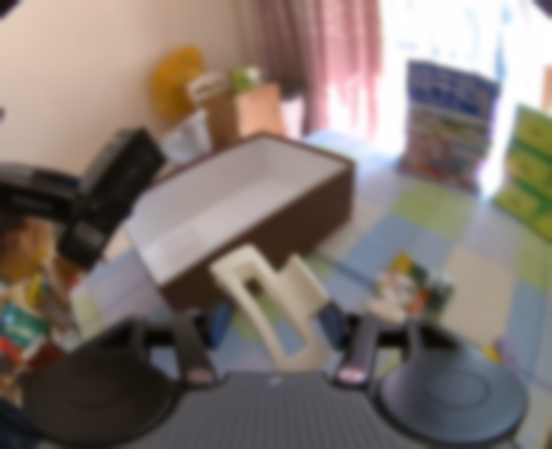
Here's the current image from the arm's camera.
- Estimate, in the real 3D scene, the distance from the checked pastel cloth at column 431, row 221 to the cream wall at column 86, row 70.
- 72.1 inches
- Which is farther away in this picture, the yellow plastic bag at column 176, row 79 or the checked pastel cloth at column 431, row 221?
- The yellow plastic bag
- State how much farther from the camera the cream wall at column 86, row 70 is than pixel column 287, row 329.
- 25.8 inches
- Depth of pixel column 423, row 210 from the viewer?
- 17.9 inches
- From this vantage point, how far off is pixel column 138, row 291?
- 15.2 inches
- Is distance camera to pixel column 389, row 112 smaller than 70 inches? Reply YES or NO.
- YES
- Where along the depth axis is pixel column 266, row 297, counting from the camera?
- 13.9 inches
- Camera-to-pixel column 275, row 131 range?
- 56.8 inches
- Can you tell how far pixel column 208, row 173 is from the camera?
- 19.2 inches
